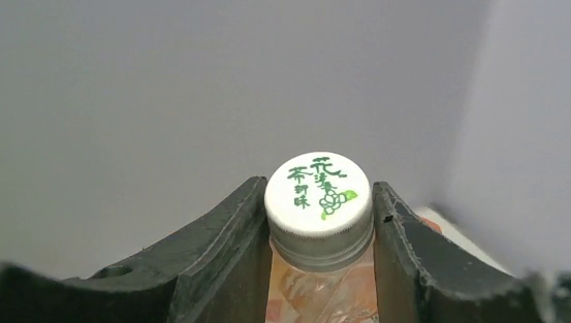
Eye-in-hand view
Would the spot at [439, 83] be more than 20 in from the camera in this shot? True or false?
True.
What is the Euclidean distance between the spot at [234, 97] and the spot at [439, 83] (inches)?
17.3 in.
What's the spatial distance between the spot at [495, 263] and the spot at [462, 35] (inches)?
18.9 in.
